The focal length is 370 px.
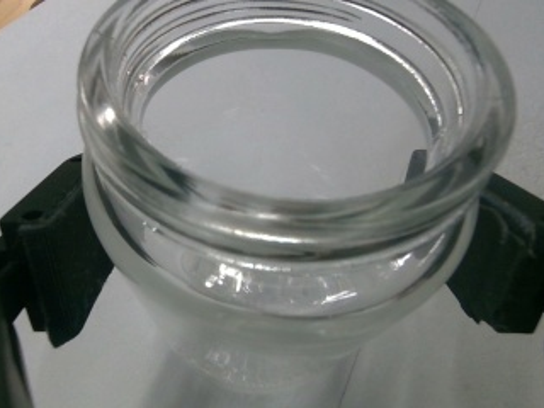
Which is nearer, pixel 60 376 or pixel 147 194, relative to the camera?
pixel 147 194

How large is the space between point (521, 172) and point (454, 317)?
100 mm

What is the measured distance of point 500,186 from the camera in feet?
0.271

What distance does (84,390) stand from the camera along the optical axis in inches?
5.36

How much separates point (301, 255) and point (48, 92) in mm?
219

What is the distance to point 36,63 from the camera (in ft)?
0.760

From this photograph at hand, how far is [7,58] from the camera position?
9.14 inches

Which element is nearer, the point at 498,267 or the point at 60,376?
the point at 498,267

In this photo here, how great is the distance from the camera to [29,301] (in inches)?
2.75

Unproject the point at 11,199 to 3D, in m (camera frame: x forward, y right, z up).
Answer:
(0.177, -0.132, 0.002)

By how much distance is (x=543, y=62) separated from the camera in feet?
0.886

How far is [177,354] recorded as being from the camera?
145mm

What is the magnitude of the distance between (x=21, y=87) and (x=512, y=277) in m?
0.265

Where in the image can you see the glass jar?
(291, 170)

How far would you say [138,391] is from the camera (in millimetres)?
138

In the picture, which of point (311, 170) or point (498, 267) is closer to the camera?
point (498, 267)

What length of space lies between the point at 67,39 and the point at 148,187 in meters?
0.234

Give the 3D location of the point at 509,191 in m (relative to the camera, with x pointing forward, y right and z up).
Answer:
(0.081, 0.050, 0.003)
